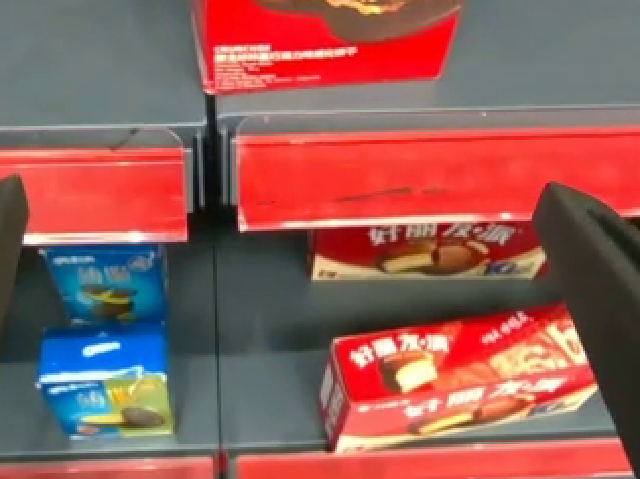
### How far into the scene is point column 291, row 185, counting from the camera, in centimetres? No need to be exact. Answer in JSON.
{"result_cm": 27}

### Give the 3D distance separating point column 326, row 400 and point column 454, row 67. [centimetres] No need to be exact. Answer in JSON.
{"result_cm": 40}

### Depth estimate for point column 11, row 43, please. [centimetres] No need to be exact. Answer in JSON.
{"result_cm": 27}

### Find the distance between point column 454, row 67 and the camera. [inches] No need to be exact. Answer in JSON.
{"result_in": 11}

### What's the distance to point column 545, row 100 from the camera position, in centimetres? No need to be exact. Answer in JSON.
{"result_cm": 28}

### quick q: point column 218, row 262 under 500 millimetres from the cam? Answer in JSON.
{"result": false}

